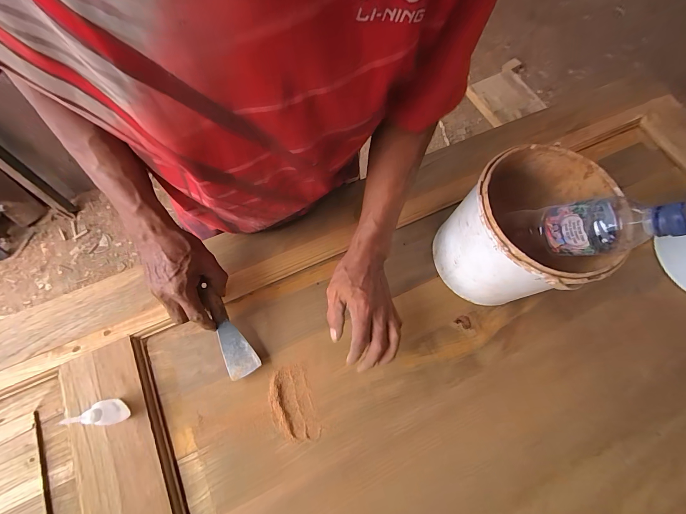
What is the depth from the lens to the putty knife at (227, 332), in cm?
43.2
